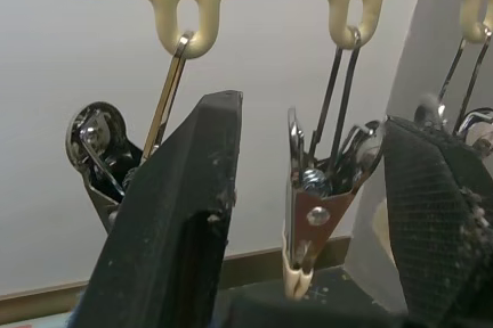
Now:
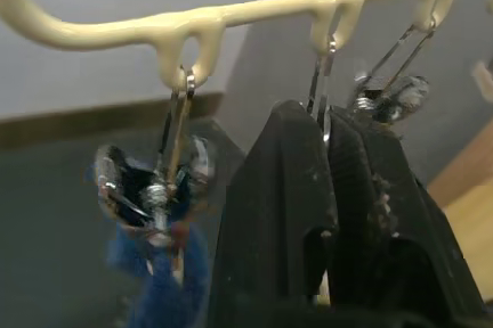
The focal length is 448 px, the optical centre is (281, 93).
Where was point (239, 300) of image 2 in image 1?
on the gripper
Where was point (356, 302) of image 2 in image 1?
on the gripper
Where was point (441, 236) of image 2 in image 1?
on the gripper
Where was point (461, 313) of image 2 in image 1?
on the gripper
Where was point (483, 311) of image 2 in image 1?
on the gripper
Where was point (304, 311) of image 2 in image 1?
on the gripper
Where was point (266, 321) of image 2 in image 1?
on the gripper
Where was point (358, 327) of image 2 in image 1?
on the gripper
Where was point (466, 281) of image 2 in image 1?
on the gripper
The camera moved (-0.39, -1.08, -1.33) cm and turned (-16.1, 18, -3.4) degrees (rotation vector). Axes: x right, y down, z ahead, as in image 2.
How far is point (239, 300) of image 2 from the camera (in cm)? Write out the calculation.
Match in image 1: it moves with the camera, so can't triangulate
Estimated depth ≈ 5.7 cm
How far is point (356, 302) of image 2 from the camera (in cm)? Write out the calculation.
Match in image 1: it moves with the camera, so can't triangulate
Estimated depth ≈ 6.8 cm
